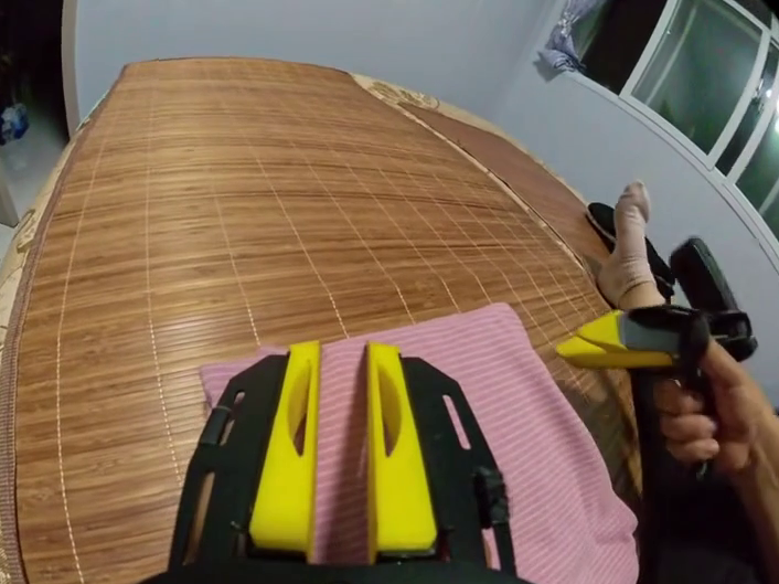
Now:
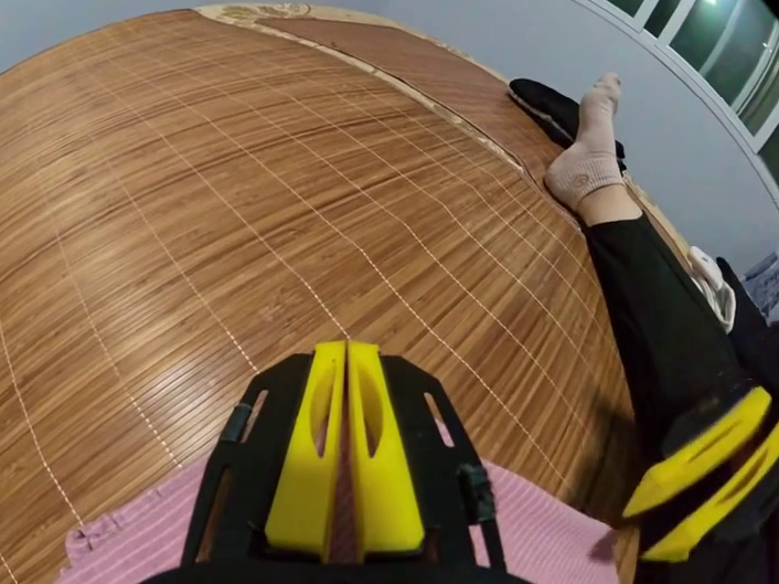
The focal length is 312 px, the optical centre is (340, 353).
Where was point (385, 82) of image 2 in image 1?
[495, 182]
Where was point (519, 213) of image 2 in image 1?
[577, 296]
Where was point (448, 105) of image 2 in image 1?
[538, 212]
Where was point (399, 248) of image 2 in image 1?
[496, 286]
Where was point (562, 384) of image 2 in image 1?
[592, 407]
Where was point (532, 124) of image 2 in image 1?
[599, 241]
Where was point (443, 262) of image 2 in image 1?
[521, 303]
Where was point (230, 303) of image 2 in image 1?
[395, 273]
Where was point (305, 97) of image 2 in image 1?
[440, 176]
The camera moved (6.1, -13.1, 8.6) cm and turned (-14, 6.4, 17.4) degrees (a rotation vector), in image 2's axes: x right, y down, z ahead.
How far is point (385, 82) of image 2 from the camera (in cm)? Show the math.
Same point in image 1: (495, 182)
Lens distortion: too large to triangulate
Depth ≈ 43.7 cm
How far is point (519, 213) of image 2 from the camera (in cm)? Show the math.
Same point in image 1: (577, 296)
Lens distortion: too large to triangulate
Depth ≈ 34.1 cm
